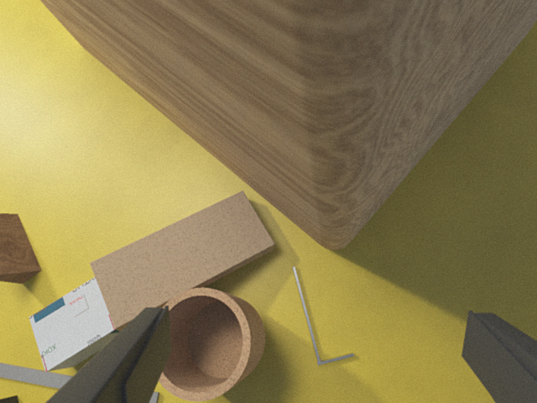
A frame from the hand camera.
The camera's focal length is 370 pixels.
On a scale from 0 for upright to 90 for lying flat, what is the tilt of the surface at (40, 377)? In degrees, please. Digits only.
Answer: 90
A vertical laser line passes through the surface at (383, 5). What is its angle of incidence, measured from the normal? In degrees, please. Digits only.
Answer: 90
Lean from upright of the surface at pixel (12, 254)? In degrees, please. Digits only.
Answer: 22
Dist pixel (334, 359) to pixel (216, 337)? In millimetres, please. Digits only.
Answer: 90
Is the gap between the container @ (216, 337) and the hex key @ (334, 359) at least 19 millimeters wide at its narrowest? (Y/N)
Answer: Y
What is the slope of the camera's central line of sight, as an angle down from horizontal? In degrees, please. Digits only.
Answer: 70
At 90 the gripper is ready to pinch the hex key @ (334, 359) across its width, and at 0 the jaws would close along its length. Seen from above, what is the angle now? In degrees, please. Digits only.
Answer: 75
